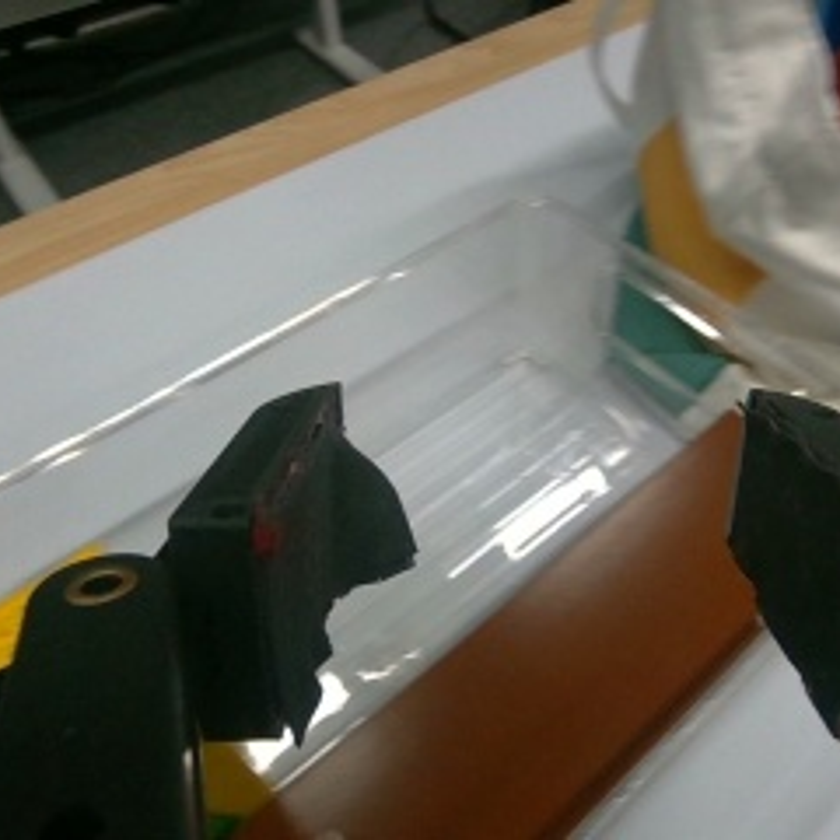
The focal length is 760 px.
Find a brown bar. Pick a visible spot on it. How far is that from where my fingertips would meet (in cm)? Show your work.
Where the fingertips would meet: pixel (540, 434), depth ≈ 11.2 cm
Brown bar: pixel (502, 747), depth ≈ 16.8 cm
Ahead = object depth - fingertip depth = 16.8 - 11.2 = 5.6 cm
Right of the fingertips ≈ -0.3 cm
Down from the fingertips ≈ 7.0 cm
Total distance = √(ahead² + right² + down²) = √(5.6² + (-0.3)² + 7.0²) = 9.0 cm
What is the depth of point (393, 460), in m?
0.294
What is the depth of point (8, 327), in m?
0.344
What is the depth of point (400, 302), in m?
0.349
